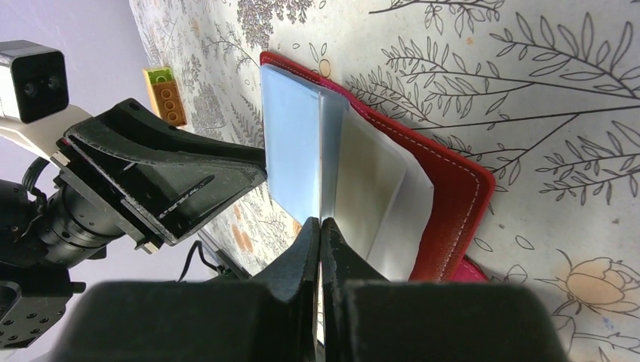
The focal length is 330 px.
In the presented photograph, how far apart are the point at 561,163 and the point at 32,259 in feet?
1.134

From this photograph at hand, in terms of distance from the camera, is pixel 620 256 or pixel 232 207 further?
pixel 232 207

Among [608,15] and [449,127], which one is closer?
[608,15]

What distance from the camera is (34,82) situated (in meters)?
0.208

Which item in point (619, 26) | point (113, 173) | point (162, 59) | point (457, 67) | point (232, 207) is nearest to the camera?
point (619, 26)

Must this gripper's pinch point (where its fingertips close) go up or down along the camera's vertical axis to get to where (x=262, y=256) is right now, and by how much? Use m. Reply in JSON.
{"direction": "down", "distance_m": 0.064}

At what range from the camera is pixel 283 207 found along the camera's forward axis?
22.4 centimetres

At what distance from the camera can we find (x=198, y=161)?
21.8cm

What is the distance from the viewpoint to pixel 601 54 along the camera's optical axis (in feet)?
0.249

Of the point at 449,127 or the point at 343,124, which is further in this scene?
the point at 343,124

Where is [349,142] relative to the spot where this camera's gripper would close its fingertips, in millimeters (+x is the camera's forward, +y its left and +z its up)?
(10, -14, 39)

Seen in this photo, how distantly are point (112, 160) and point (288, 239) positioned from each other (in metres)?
0.144

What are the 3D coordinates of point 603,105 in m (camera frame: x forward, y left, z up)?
(0.078, -0.068, 0.019)

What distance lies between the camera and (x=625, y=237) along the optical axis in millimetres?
83

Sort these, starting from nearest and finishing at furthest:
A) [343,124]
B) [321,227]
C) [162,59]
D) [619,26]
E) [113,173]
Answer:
[619,26], [321,227], [343,124], [113,173], [162,59]

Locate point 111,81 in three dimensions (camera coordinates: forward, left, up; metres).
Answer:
(0.637, 0.417, 0.204)

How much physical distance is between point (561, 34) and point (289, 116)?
0.127 meters

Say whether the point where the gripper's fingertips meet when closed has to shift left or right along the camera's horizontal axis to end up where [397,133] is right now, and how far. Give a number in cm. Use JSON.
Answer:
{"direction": "right", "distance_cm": 3.2}

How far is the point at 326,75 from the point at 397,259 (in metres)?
0.097

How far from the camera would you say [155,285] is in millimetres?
34

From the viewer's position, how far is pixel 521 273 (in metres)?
0.111

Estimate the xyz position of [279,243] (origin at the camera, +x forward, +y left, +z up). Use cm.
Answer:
(30.8, 4.1, -5.6)

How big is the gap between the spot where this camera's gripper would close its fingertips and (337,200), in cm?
3.5

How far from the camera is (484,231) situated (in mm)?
118

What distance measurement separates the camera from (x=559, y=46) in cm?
8.2

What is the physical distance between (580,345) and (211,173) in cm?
20.8
